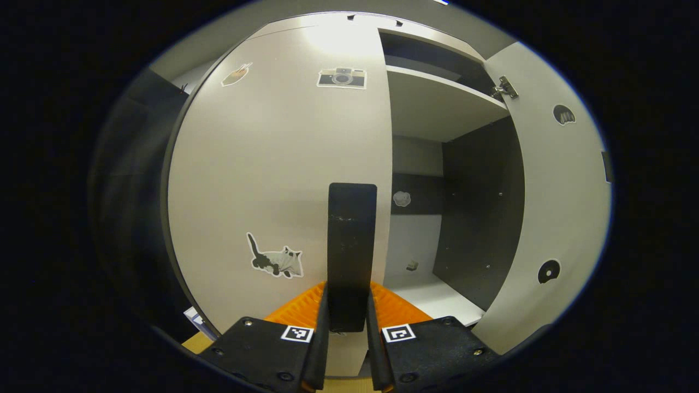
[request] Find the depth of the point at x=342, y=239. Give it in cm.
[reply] about 10.9 centimeters
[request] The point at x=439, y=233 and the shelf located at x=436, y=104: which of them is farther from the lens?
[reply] the point at x=439, y=233
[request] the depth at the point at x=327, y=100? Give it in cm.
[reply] about 14.0 centimeters
